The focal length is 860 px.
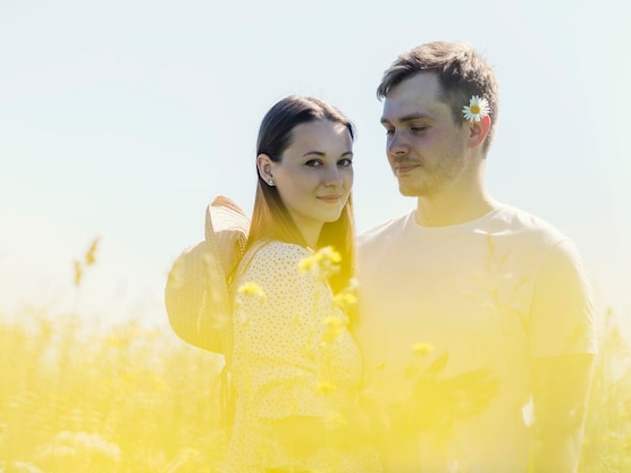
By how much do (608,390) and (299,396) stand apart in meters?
2.49

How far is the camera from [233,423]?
3.44 metres

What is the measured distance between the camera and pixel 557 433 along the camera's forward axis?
3.30 metres

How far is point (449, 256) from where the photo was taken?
3.71 meters

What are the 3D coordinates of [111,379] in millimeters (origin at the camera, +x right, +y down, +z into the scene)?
(-1072, 752, 4526)

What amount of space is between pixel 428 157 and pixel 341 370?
1104 mm

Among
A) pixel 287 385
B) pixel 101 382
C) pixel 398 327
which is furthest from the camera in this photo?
pixel 101 382

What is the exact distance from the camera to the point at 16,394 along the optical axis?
4.99 m

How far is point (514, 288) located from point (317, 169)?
931 millimetres

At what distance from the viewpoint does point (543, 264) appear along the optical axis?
3.44 m

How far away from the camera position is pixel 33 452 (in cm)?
394

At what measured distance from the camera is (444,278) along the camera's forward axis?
145 inches

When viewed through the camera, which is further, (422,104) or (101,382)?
(101,382)

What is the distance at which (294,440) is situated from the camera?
2966 millimetres

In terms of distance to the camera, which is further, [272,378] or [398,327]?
[398,327]

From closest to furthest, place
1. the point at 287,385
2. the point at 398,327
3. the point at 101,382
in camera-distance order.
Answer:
the point at 287,385, the point at 398,327, the point at 101,382

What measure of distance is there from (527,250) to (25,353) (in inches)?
136

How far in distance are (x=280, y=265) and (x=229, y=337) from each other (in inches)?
13.3

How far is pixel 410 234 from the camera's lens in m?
3.92

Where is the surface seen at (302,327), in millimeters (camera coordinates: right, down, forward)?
(-47, 329, 3110)

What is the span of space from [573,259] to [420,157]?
2.59ft

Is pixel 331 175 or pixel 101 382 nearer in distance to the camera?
pixel 331 175

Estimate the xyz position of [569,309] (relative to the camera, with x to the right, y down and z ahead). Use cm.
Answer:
(99, 28, 335)
